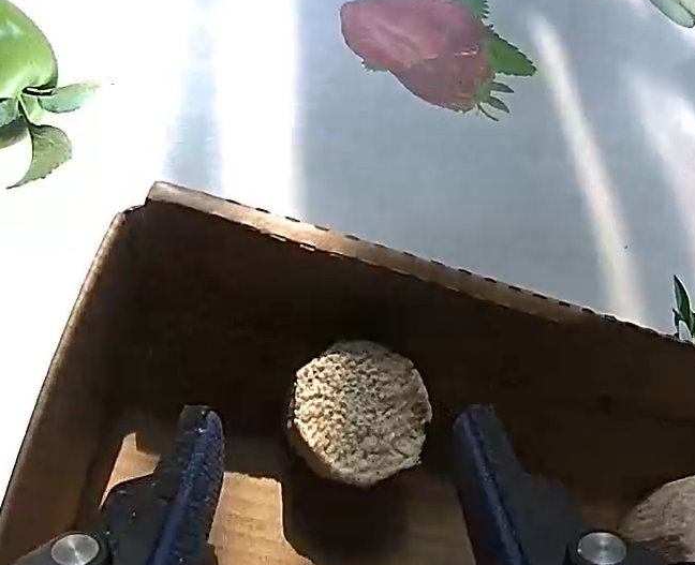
Q: Is point (519,80) farther from the camera than point (618,19), or is it the other way around?
A: point (618,19)
Q: Measure how far point (575,530) and point (519,80) are from each other. Round it. Don't use digits.
A: eighteen centimetres
Q: Who is nearer to the camera, point (563,60) or point (492,509)?
A: point (492,509)
Q: Is point (601,391) in front of point (575,530), as seen from the camera? Answer yes or no.
A: no
